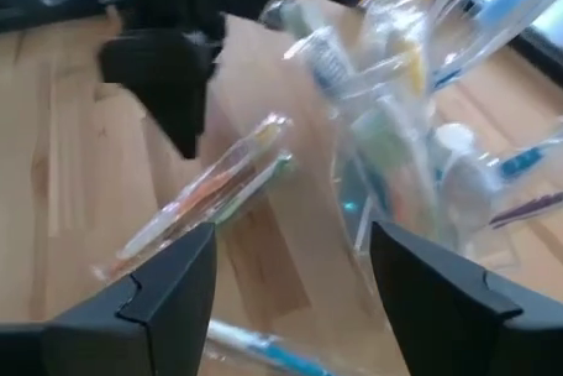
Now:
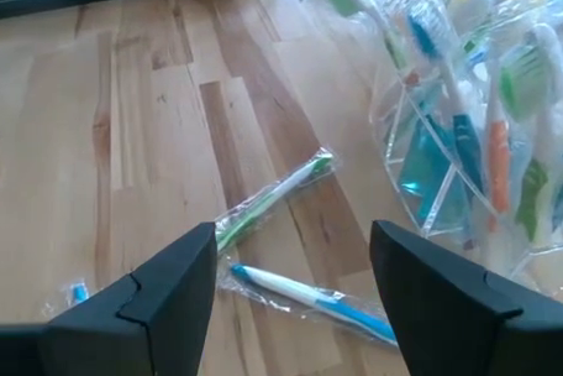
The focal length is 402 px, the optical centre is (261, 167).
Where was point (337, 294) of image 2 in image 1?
[272, 338]
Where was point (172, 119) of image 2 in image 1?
[112, 155]
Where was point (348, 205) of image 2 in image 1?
[285, 242]
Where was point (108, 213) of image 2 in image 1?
[44, 261]
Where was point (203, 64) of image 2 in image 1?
hidden
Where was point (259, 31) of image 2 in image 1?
hidden
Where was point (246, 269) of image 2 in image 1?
hidden
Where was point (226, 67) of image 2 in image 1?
hidden
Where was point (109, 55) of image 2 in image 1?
[49, 85]
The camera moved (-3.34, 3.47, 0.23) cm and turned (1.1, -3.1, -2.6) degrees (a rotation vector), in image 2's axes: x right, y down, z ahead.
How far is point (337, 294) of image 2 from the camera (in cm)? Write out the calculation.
Same point in image 1: (272, 338)
Lens distortion: small
Corrected for the turn = (272, 338) rotated by (-1.1, 3.1, 2.6) degrees = (286, 348)
Parallax in y = 348 − 294 = 54 px
Pixels from centre = 348 − 167 = 181 px
Depth = (focal length × move down − pixels from centre × move ahead) / parallax = (402 × 3.47 − 181 × 0.23) / 54 = (1394.94 − 41.63) / 54 = 1353.31 / 54 = 25.1 cm
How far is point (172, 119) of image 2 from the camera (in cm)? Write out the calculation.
Same point in image 1: (112, 155)
Lens distortion: small
Corrected for the turn = (112, 155) rotated by (-1.1, 3.1, 2.6) degrees = (137, 157)
Parallax in y = 157 − 119 = 38 px
Pixels from centre = 157 − 167 = -10 px
Depth = (focal length × move down − pixels from centre × move ahead) / parallax = (402 × 3.47 − (-10) × 0.23) / 38 = (1394.94 − (-2.3)) / 38 = 1397.24 / 38 = 36.8 cm
